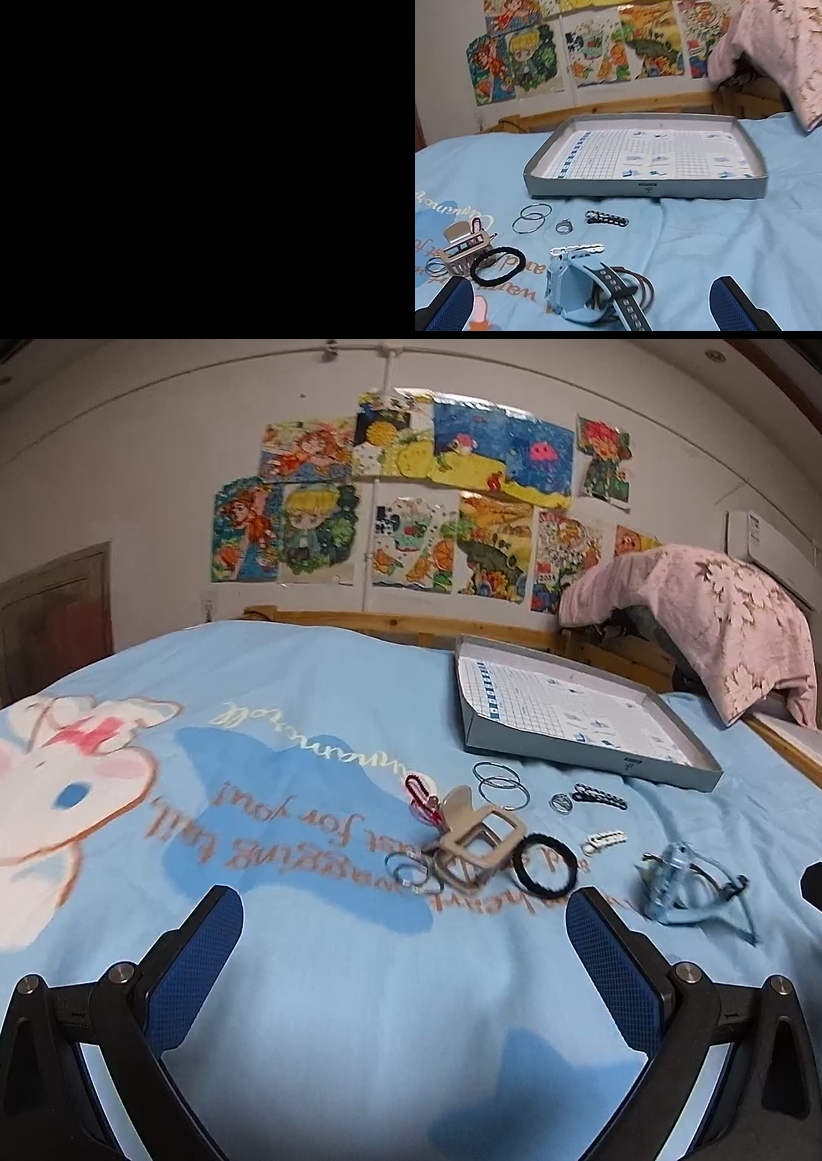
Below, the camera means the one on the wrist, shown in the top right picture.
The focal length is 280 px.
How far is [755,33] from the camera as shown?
2.057 ft

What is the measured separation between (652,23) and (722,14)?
338 mm

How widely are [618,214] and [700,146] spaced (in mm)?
224

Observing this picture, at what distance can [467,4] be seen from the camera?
1.193 metres

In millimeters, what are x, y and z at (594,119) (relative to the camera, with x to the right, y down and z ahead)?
(-50, -99, 597)

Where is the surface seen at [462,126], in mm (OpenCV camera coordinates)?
(-870, -245, 1421)

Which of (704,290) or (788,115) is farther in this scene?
(788,115)

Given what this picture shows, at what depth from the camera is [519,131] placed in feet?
4.230

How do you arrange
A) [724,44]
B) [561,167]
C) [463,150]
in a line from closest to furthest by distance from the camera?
[561,167]
[463,150]
[724,44]

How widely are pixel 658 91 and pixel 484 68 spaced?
890mm

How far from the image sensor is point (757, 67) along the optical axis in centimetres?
73.7

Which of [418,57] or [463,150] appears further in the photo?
[418,57]

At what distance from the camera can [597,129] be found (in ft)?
1.971

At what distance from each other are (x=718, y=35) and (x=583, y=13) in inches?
24.77

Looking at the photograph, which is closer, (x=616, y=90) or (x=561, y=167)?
(x=561, y=167)

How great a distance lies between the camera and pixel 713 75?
1094 mm

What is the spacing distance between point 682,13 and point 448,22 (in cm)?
122.7

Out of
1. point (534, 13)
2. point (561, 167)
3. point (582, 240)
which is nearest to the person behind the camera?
point (582, 240)

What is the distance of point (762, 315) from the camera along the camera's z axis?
73 mm

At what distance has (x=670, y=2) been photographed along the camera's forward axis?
1140mm

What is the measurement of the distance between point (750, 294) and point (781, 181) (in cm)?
22.3

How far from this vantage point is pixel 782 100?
650mm

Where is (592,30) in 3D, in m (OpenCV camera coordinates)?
(-0.105, -0.635, 1.215)
